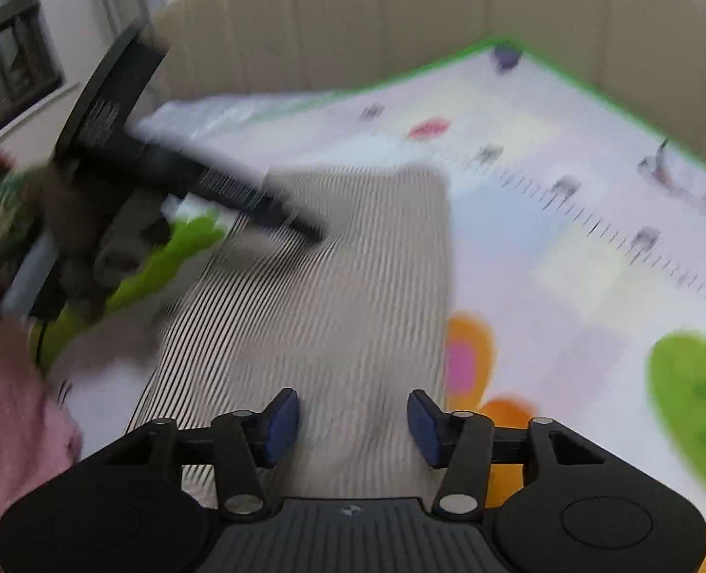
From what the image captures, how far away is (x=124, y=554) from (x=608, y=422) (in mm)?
228

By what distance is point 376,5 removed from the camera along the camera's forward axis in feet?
1.67

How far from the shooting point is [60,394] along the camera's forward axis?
0.23 meters

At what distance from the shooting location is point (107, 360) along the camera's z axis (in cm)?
24.8

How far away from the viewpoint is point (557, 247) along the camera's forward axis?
10.63 inches

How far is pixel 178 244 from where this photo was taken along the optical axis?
338mm

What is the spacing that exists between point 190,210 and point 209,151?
0.16 m

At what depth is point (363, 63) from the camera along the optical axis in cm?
60.0

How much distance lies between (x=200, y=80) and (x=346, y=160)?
2.313 feet

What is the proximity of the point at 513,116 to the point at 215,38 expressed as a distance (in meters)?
0.72

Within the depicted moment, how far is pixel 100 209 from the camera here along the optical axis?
0.543ft

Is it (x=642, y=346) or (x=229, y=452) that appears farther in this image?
(x=642, y=346)

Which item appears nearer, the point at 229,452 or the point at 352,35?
the point at 229,452

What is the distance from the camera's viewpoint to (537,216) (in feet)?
0.98

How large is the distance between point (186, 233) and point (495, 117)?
42.5 cm

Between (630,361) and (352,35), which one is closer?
(630,361)

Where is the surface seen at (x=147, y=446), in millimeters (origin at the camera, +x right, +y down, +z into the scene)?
(-49, 37, 70)

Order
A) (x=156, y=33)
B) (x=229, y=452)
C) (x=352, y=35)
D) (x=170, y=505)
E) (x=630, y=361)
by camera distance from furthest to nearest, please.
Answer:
(x=156, y=33) > (x=352, y=35) > (x=630, y=361) > (x=229, y=452) > (x=170, y=505)

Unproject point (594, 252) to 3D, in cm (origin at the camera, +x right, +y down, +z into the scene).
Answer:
(20.4, -3.2, 26.1)

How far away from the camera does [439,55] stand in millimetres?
521

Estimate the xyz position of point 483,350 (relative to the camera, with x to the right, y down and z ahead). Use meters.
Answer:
(0.079, 0.038, 0.210)

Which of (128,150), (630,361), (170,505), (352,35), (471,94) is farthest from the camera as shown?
(352,35)

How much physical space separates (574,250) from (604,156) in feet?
0.72
